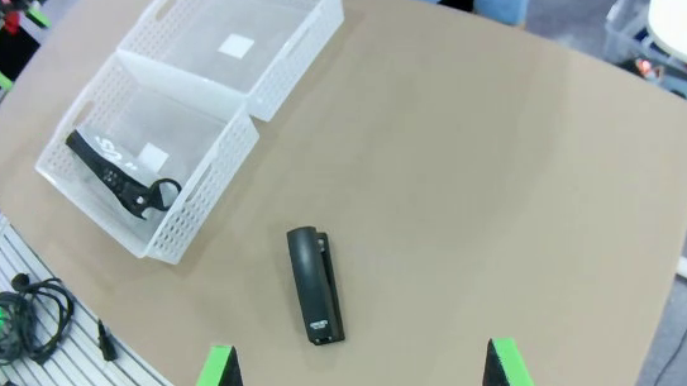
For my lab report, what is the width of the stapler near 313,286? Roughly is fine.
4 cm
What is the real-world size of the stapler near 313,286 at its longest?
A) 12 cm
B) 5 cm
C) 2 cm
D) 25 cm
A
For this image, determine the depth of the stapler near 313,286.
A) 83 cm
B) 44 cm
B
